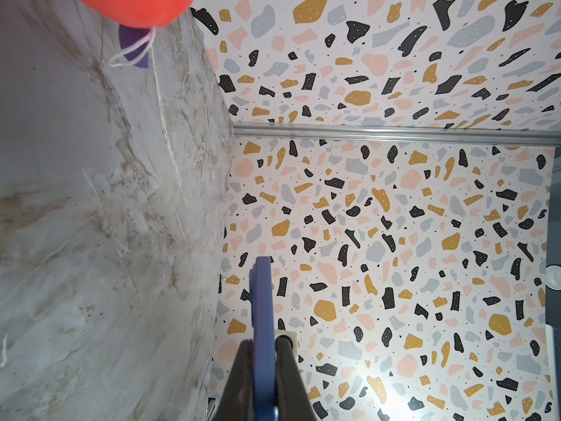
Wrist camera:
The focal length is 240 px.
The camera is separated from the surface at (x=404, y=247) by 71 centimetres.
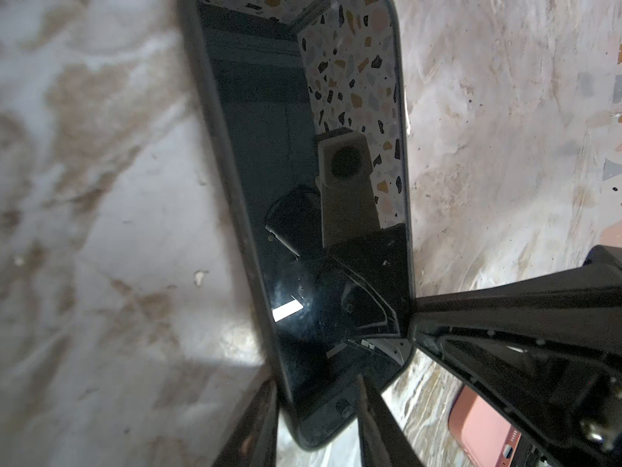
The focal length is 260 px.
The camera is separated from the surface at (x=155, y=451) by 7 centimetres.
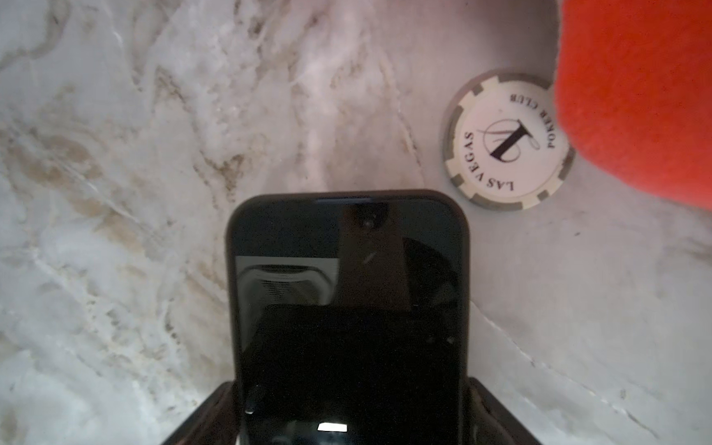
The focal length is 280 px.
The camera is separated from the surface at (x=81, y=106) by 10 centimetres.
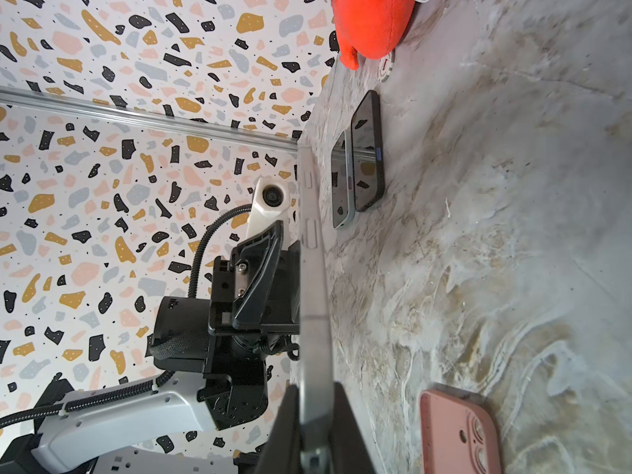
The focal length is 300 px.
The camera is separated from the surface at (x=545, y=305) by 17 centimetres.
